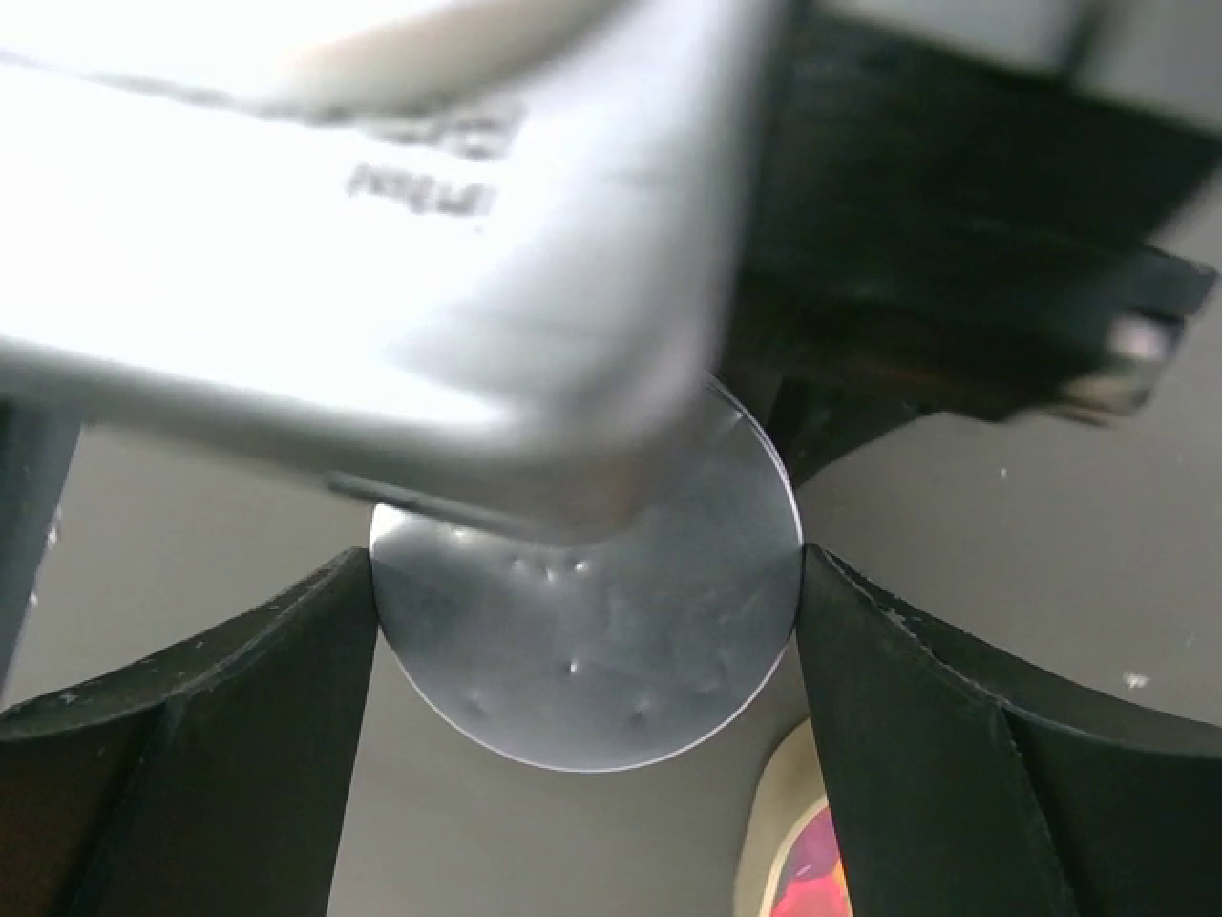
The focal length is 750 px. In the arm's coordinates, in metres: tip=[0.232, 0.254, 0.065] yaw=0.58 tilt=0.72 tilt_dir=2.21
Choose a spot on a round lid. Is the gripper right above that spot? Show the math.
Round lid: pixel (600, 658)
Spot straight below the gripper: (592, 566)
Offset right in the image ≈ 0.001 m
Offset up in the image ≈ -0.014 m
Image right, in the arm's axes = (cos(yaw), sin(yaw)) = (cos(0.58), sin(0.58)) = (0.836, 0.548)
Image up, in the arm's axes = (-sin(yaw), cos(yaw)) = (-0.548, 0.836)
Move = offset right × image right + offset up × image up = 0.001 × (0.836, 0.548) + (-0.014) × (-0.548, 0.836) = (0.009, -0.011) m
Target = tip + move = (0.232, 0.254) + (0.009, -0.011) = (0.241, 0.243) m
Distance to move = √(0.009² + (-0.011)²) = 0.014 m
Lined up (within 0.02 m)? 0.014 < 0.02, so yes
